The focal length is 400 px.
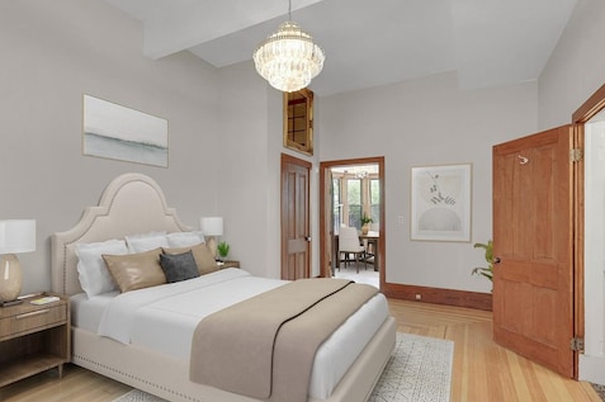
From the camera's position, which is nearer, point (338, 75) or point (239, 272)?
point (239, 272)

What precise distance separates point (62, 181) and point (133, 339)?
60.0 inches

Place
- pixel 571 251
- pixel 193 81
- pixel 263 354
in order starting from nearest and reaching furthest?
pixel 263 354 → pixel 571 251 → pixel 193 81

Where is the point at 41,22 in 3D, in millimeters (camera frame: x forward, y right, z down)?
(3038, -2017, -1376)

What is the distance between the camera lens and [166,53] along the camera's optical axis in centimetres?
389

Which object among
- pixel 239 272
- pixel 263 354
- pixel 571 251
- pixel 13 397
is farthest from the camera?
pixel 239 272

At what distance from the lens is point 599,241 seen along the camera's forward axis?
122 inches

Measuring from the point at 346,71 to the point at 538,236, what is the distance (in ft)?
9.73

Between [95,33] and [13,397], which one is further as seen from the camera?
[95,33]

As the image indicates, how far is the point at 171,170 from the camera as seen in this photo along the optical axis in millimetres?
4301

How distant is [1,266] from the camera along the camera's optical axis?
100 inches

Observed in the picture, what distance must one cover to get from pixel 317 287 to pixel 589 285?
6.68ft

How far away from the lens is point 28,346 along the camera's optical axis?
9.53ft

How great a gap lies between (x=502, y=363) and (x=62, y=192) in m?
3.86

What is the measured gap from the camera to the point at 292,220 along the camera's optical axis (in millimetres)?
5349

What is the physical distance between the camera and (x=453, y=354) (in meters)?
3.43

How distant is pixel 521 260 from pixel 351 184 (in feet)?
21.3

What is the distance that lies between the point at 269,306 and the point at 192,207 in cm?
243

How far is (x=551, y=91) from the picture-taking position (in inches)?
161

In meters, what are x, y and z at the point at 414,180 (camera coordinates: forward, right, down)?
(5.39, 1.47, -0.26)

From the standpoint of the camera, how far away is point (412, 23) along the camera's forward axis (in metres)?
3.97

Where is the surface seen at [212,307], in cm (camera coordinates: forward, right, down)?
(260, -60, 71)

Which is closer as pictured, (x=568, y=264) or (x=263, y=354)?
(x=263, y=354)
